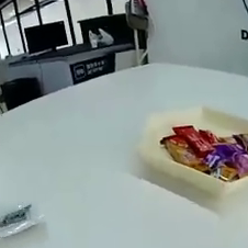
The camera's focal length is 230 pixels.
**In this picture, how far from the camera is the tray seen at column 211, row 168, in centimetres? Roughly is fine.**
26 centimetres

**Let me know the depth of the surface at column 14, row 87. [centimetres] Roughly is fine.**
237 centimetres

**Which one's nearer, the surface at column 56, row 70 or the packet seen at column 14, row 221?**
the packet seen at column 14, row 221

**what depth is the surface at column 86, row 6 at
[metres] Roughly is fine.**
3.77 metres

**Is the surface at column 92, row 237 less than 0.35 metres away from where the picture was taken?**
yes

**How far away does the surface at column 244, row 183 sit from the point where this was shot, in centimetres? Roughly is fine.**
22 centimetres

